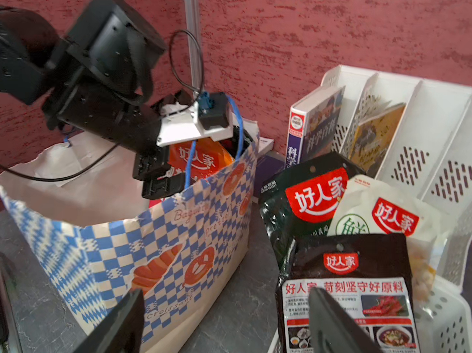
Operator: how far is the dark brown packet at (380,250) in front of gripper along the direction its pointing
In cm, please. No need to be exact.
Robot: About 18 centimetres, forward only.
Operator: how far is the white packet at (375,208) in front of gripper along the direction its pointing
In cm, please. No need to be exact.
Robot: About 23 centimetres, forward only.
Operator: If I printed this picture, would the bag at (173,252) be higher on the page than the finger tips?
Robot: Yes.
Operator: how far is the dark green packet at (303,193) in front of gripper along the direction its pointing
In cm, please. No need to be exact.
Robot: About 23 centimetres, forward only.
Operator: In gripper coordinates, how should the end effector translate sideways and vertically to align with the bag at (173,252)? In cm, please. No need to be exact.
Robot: The in-plane displacement from the gripper axis to the bag at (173,252) amounts to 6 centimetres to the left and 11 centimetres down.
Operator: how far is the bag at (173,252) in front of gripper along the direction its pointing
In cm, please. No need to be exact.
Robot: About 13 centimetres, forward only.
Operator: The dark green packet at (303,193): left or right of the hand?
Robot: That's right.
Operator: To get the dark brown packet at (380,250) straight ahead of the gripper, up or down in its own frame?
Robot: To aim directly at the dark brown packet at (380,250), the end effector must shift, in its own frame, down.
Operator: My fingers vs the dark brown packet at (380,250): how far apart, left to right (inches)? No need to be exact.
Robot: Maybe 8 inches to the right.
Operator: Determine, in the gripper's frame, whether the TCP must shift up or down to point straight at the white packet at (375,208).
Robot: In the gripper's own frame, the vertical direction toward the white packet at (375,208) is down.
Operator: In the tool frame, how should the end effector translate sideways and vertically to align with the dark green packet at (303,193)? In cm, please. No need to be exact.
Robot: The gripper should go 11 centimetres to the right and 10 centimetres down.
